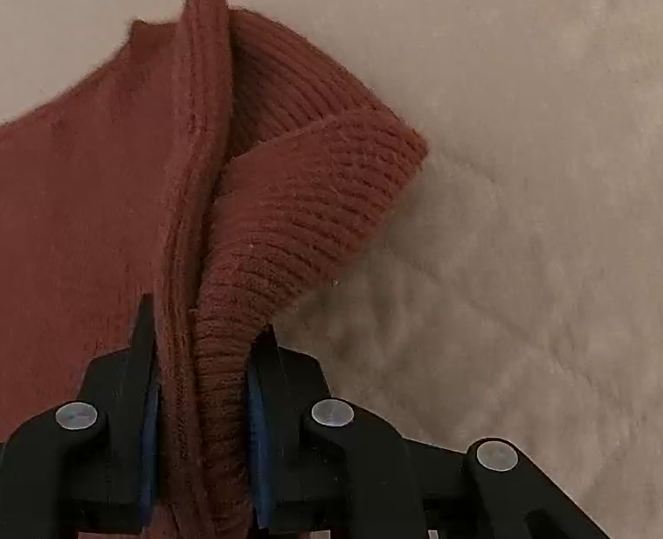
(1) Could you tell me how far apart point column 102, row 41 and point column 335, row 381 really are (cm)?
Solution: 22.4 cm
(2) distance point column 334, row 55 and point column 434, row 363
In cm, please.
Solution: 10.7 cm
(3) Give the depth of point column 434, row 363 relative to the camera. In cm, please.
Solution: 12.8 cm
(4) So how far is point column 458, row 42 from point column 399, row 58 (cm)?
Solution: 2.0 cm
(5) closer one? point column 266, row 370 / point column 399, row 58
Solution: Point column 266, row 370
